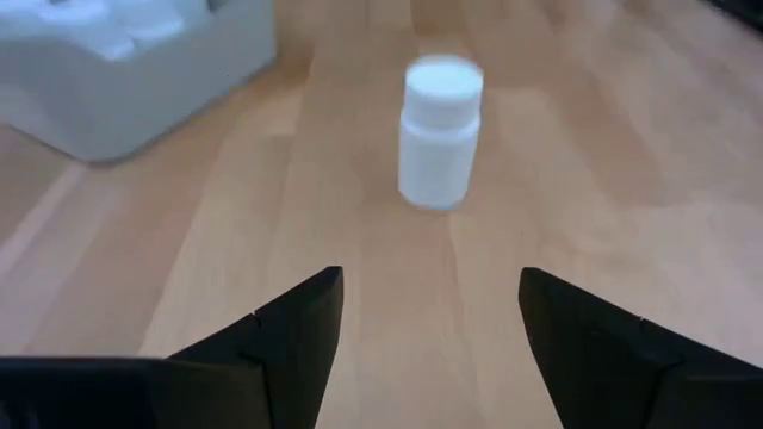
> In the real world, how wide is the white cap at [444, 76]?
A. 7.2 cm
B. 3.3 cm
B
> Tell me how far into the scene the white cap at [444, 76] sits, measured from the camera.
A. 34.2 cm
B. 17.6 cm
B
